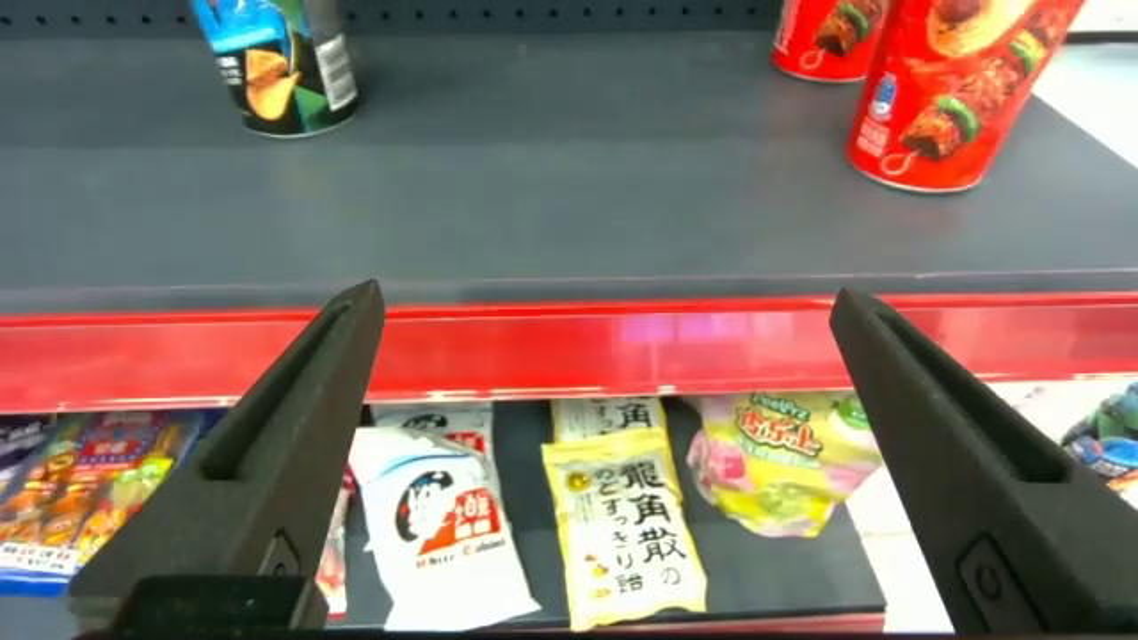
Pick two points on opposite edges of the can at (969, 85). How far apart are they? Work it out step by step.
True span ≈ 6.6 cm
Edges: (883, 38), (1017, 111)
Span in the image = √((1017 - 883)² + (111 - 38)²) = 153 px
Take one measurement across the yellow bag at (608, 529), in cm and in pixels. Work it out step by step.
True span ≈ 12.0 cm
Edges: (558, 538), (681, 518)
Span in the image = √((681 - 558)² + (538 - 518)²) = 125 px
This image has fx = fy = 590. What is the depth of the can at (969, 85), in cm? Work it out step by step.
Depth = focal length · true span / span in the image = 590 · 6.6 / 153 = 25.5 cm
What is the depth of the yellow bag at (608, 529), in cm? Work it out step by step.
Depth = focal length · true span / span in the image = 590 · 12.0 / 125 = 56.6 cm
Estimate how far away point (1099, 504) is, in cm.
7.7
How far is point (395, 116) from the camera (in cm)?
33.5
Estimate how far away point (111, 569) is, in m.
0.066
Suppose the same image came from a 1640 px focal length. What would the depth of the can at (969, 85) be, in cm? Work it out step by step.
Depth = focal length · true span / span in the image = 1640 · 6.6 / 153 = 70.7 cm
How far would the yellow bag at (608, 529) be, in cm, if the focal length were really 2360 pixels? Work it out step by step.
Depth = focal length · true span / span in the image = 2360 · 12.0 / 125 = 226.6 cm
